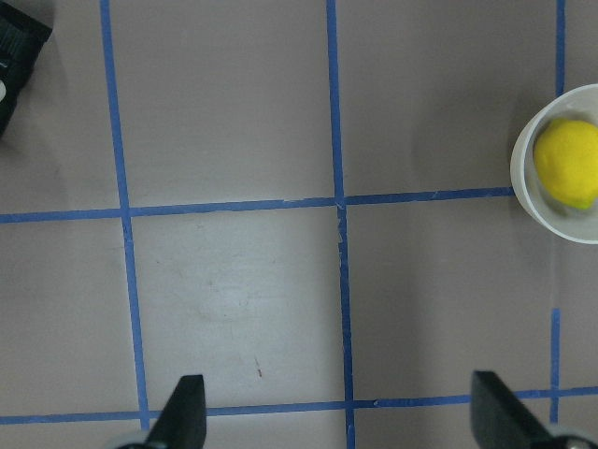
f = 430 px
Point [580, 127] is fifty millimetres above the tabletop.
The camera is four hundred eighty millimetres above the tabletop.
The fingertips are three hundred twenty-eight millimetres off the tabletop.
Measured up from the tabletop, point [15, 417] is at zero millimetres.
